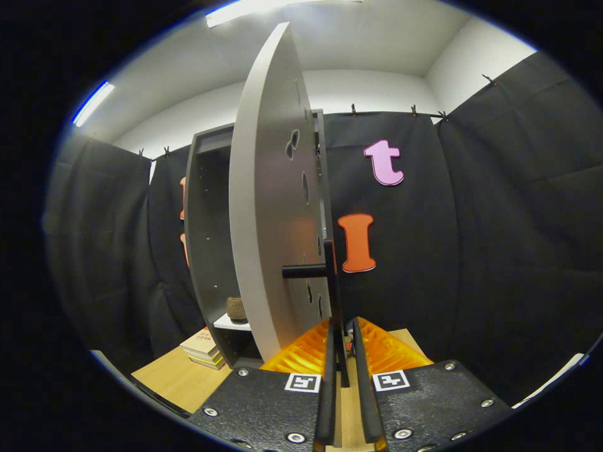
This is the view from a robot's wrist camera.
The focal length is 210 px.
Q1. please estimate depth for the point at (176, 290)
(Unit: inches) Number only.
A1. 38.7

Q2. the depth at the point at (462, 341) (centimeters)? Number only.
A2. 69.5

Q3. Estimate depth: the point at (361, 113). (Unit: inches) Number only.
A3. 38.2

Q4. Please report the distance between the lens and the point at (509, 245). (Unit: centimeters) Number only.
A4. 53.0

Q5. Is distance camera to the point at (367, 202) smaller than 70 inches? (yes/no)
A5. Yes.

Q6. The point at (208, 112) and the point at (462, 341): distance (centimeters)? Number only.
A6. 229.0

